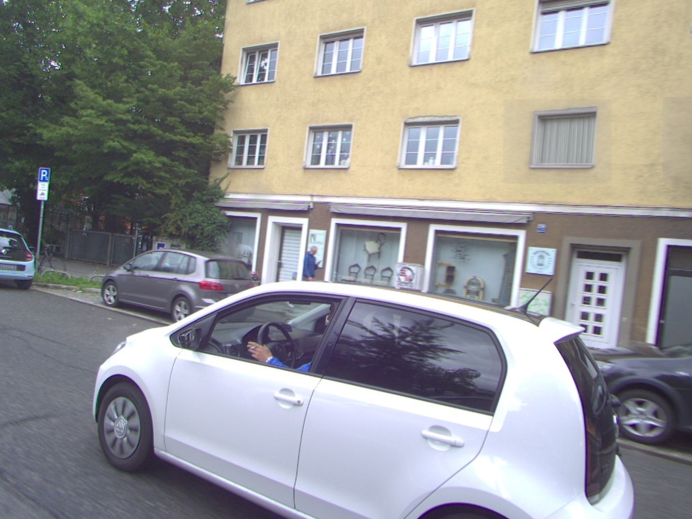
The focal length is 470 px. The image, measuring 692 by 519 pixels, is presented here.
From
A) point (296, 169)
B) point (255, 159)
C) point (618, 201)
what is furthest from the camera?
point (255, 159)

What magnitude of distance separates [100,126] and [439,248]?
1150cm

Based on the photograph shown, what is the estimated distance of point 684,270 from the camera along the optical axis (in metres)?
11.2

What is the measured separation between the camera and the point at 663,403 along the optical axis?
18.9ft

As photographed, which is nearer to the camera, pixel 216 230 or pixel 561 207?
pixel 561 207

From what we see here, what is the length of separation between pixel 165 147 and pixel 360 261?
31.1 feet

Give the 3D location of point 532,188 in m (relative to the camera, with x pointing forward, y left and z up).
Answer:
(12.81, -5.00, 1.84)

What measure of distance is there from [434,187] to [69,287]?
11075 millimetres

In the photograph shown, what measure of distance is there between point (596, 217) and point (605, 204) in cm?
37

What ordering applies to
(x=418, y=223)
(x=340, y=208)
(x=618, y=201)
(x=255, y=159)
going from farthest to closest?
(x=255, y=159)
(x=340, y=208)
(x=418, y=223)
(x=618, y=201)

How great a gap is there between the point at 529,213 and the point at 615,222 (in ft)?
6.49

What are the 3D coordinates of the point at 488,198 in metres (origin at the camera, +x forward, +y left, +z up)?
(13.32, -3.99, 1.65)

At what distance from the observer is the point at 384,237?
51.0 ft

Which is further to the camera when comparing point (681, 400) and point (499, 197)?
point (499, 197)

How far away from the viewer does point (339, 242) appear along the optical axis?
16055mm

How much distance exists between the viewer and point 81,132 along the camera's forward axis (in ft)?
50.6

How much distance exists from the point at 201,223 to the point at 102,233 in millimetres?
7268

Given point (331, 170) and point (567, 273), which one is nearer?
point (567, 273)

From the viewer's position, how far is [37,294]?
12045 mm

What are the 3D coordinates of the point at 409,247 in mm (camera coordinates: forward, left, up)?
(14326, -1908, 345)

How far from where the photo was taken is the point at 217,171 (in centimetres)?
1837

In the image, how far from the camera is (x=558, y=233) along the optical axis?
1241 centimetres

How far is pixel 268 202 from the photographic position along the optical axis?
55.3ft
